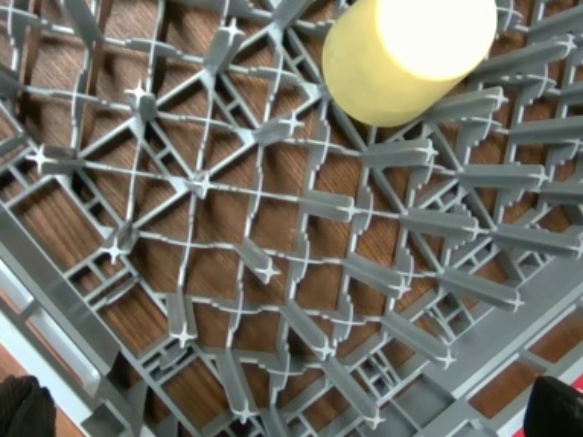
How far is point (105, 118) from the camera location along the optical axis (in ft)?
0.998

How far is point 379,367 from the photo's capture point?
35.2 centimetres

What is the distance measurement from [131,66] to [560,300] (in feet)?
1.049

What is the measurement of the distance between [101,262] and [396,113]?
0.201m

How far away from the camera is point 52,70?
0.972ft

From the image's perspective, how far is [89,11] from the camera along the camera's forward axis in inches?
10.59

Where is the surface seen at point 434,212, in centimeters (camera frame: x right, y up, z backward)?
(9.6, 0.4, -33.2)

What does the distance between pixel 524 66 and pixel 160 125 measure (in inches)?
9.20

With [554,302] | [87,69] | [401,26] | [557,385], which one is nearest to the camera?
[557,385]

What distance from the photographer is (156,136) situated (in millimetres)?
310

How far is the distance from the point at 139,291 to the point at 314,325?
0.116m

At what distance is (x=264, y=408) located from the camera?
0.338 metres

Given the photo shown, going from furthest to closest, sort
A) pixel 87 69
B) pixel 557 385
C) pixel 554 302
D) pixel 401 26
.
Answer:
pixel 554 302 → pixel 87 69 → pixel 401 26 → pixel 557 385

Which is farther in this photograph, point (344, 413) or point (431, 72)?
point (344, 413)

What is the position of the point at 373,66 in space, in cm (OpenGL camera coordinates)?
(4.0, 7.4, -24.1)

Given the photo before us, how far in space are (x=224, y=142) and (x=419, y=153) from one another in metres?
0.122

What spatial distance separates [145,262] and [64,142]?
8.8 cm

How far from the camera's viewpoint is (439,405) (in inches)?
12.83

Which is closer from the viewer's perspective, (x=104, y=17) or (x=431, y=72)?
(x=431, y=72)

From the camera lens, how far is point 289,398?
0.347 meters

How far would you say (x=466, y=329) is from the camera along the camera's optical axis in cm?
36.4

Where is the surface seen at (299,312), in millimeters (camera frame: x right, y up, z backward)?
(5, -63, -330)

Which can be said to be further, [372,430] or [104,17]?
[372,430]
